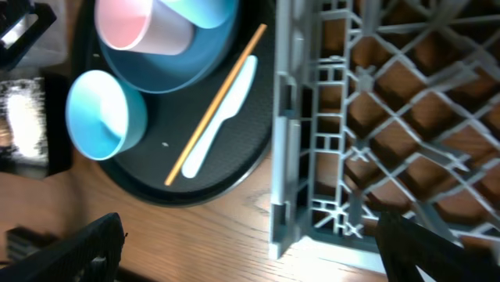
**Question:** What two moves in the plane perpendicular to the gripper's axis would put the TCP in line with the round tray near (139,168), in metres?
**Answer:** The alignment correction needed for the round tray near (139,168) in gripper coordinates is 0.162 m to the left and 0.122 m down.

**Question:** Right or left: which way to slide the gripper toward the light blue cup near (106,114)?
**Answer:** The light blue cup near (106,114)? left.

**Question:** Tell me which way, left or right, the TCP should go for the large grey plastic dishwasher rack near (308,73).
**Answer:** Hmm, right.

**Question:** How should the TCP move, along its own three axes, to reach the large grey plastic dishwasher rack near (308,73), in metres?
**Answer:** Move 0.052 m to the right, 0.032 m up and 0.153 m forward.

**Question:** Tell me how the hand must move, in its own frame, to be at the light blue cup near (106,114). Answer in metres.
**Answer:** Measured from the fingertips in the gripper frame, the light blue cup near (106,114) lies 0.221 m to the left, 0.056 m down and 0.299 m forward.

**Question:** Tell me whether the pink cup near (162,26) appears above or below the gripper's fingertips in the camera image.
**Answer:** In the camera image, the pink cup near (162,26) is above the gripper's fingertips.

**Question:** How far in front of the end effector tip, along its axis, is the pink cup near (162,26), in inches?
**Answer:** The pink cup near (162,26) is 8.2 in ahead.

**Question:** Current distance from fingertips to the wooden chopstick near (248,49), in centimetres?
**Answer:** roughly 23.7 cm

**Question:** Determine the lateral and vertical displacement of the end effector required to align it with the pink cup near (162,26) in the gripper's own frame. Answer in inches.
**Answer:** To line the gripper up with the pink cup near (162,26) in its own frame, it should move 3.5 in to the left and 2.7 in up.

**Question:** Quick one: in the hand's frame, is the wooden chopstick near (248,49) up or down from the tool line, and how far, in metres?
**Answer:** The up/down offset of the wooden chopstick near (248,49) from the tool axis, in the gripper's frame, is 0.045 m up.

